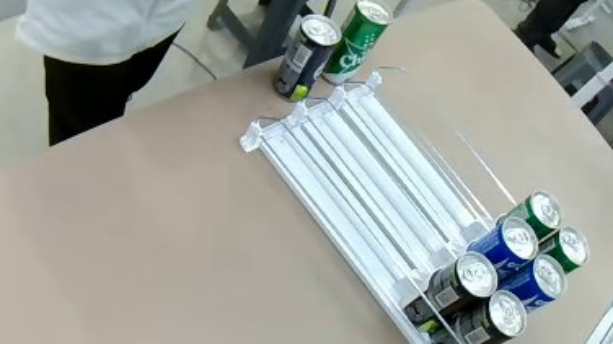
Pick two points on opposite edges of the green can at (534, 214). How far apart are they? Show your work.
True size: about 5.0 cm
Edge pixels: (524, 201), (551, 234)
Size in pixels = sqrt((551 - 524)^2 + (234 - 201)^2) = 43 px
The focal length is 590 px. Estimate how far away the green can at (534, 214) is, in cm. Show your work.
Depth = focal length * true size / size in pixels = 590 * 5.0 / 43 = 68.6 cm
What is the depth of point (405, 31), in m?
0.938
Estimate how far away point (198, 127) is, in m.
0.690
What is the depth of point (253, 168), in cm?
69.7
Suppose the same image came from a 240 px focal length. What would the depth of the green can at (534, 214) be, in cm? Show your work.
Depth = focal length * true size / size in pixels = 240 * 5.0 / 43 = 27.9 cm
